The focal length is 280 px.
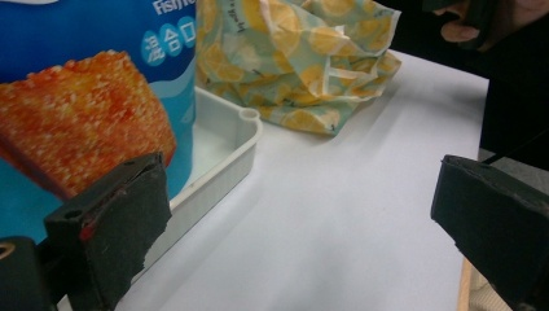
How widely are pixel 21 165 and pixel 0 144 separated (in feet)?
0.040

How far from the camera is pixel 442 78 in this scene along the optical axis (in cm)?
42.6

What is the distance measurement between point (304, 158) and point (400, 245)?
10.2 centimetres

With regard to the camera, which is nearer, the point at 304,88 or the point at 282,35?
the point at 282,35

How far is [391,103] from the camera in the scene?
34.6 cm

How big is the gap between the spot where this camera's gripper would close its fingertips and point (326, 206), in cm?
10.7

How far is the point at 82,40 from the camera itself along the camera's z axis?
4.37 inches

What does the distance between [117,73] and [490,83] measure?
512 mm

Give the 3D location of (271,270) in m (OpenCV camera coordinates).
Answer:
(-0.002, 0.069, 0.169)

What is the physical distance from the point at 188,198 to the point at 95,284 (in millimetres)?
100

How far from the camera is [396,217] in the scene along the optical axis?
8.34 inches

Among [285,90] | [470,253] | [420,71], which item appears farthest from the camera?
[420,71]

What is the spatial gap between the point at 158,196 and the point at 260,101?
214 mm

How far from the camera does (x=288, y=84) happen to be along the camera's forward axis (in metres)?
0.264

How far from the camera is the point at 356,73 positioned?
0.927ft

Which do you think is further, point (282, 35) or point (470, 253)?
point (282, 35)

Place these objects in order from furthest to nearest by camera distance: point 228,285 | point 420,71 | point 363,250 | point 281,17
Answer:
point 420,71 > point 281,17 > point 363,250 > point 228,285

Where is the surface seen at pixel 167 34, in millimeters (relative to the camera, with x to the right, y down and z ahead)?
(-57, -64, 148)

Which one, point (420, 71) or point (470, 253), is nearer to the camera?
point (470, 253)

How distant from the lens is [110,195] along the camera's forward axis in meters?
0.066

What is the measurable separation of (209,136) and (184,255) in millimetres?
113

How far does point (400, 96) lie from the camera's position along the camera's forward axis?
1.193 ft

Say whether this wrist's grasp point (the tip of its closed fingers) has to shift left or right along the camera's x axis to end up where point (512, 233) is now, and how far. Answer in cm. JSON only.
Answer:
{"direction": "right", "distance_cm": 4.6}

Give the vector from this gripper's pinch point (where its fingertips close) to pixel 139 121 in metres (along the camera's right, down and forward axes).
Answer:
(-0.079, -0.025, 0.030)

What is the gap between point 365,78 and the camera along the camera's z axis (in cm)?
30.1

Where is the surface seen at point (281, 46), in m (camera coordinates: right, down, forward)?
(0.005, -0.088, 0.225)

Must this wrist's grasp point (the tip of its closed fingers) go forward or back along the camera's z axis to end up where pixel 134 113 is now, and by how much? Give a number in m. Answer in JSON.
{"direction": "forward", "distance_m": 0.026}
